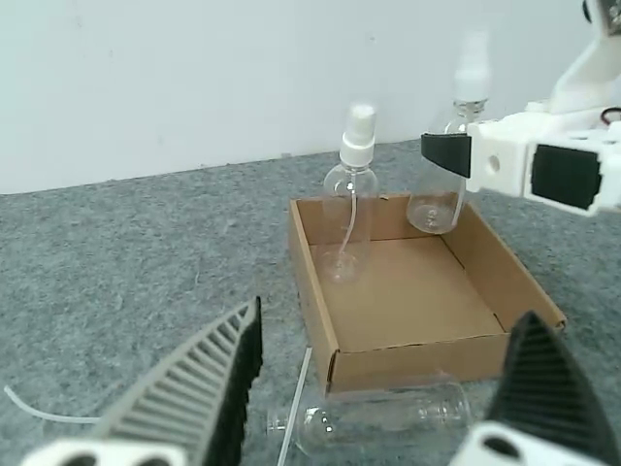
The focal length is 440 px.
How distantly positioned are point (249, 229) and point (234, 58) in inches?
7.88

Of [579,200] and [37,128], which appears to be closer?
[579,200]

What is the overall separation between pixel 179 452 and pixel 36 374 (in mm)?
299

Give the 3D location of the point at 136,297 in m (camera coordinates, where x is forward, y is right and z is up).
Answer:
(0.368, -0.145, -0.051)

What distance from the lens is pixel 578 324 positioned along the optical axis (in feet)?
1.219

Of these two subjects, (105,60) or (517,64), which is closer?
(105,60)

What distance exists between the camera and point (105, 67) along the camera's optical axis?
456 mm

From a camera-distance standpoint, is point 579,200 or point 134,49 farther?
point 134,49

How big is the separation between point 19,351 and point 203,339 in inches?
11.62

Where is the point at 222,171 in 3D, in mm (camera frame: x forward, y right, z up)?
(532, -106, 79)

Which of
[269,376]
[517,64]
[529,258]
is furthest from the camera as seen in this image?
[517,64]

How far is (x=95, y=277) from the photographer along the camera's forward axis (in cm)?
38.5

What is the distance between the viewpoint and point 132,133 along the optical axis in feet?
1.653

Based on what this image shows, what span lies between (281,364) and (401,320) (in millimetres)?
109

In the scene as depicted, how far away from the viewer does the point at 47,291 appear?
1.214ft

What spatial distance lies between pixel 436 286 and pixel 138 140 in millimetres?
370

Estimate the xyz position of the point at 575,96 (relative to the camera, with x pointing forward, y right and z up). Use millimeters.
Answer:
(231, 140, 74)

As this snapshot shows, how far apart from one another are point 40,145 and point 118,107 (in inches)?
3.67

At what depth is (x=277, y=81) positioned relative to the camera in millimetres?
526

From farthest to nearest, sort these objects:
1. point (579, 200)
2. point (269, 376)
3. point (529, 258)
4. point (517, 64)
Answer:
point (517, 64) > point (529, 258) > point (269, 376) > point (579, 200)

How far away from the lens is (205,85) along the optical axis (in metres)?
0.501

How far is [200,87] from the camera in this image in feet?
1.643

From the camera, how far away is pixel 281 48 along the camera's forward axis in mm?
504
